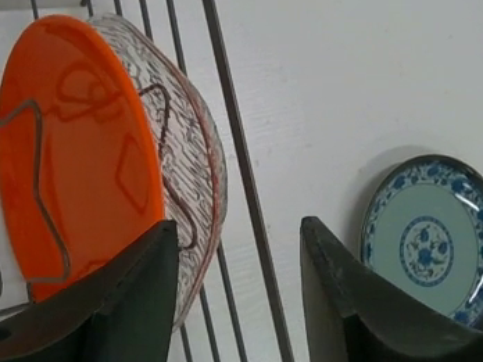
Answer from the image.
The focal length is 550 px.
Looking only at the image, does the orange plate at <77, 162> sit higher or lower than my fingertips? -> higher
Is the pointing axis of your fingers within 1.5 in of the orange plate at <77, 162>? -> no
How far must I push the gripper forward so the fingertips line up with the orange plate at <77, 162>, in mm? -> about 65 mm
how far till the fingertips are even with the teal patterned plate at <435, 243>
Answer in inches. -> about 5.6 in
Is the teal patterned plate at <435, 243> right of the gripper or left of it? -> right
